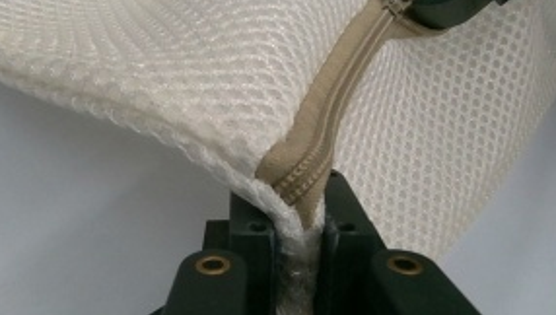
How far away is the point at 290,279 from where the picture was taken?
0.085m

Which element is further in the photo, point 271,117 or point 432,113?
point 432,113

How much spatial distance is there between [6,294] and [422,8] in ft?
0.409

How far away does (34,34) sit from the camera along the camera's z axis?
0.094 m

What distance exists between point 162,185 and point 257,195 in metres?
0.052

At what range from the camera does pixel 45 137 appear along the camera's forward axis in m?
0.115

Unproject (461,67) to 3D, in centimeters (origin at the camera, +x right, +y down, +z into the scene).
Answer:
(6.6, -3.2, 16.0)

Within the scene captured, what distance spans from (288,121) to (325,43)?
1.14 inches

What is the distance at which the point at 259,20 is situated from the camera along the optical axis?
0.315 feet

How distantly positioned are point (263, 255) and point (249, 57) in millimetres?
41

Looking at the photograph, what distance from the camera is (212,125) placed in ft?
0.259

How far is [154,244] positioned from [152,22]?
58mm

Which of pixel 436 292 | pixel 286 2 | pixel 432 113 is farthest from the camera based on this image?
pixel 432 113

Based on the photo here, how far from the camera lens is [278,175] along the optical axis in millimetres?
82

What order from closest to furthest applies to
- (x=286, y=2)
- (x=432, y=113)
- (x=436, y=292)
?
(x=436, y=292), (x=286, y=2), (x=432, y=113)

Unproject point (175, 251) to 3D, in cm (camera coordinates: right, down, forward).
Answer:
(-2.8, 2.6, 11.4)

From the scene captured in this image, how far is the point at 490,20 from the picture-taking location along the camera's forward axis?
16.5cm

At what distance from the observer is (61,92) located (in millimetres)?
83

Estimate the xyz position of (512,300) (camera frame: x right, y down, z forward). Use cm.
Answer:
(8.5, 5.2, 15.9)

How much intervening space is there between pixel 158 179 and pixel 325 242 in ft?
0.206

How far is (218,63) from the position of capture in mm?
87

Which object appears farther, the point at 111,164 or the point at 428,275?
the point at 111,164
